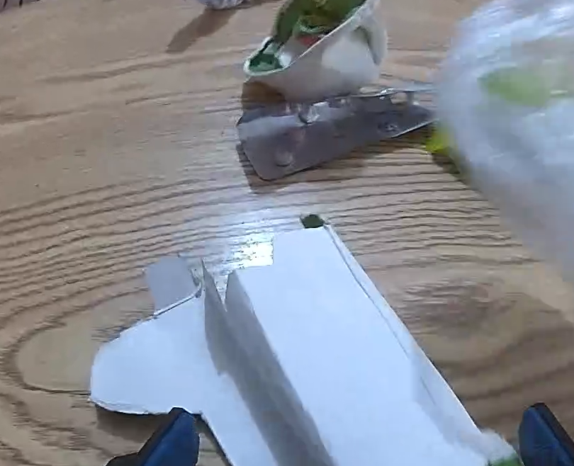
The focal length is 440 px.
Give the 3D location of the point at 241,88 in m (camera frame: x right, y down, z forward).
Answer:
(-0.028, -0.083, 0.240)

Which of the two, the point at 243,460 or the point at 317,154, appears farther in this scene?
the point at 317,154

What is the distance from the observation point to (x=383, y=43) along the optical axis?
0.214 metres

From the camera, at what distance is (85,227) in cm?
17.6

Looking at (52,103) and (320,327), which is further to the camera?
(52,103)

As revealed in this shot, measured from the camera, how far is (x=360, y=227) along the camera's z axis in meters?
0.183

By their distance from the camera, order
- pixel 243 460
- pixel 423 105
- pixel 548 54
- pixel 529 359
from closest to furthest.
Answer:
1. pixel 548 54
2. pixel 243 460
3. pixel 529 359
4. pixel 423 105

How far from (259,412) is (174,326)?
0.143 ft

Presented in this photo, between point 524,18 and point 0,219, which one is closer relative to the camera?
point 524,18

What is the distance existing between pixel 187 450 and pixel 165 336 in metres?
0.049

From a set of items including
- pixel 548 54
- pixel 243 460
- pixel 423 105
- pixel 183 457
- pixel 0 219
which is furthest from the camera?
pixel 423 105

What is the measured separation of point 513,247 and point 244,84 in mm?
170

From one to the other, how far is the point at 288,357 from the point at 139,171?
0.126 meters

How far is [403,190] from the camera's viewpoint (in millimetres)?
198

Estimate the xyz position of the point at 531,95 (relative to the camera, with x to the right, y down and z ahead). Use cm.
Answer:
(5.3, -3.3, 8.4)

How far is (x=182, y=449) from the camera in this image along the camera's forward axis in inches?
4.05

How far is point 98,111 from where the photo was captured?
22.4 centimetres

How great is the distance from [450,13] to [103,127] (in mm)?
314

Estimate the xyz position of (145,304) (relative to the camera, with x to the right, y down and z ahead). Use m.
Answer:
(-0.053, 0.025, 0.156)

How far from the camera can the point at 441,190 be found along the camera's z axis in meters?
0.201

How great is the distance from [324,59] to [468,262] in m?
0.109

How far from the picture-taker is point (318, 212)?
187 mm

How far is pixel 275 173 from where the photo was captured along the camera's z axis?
0.198m
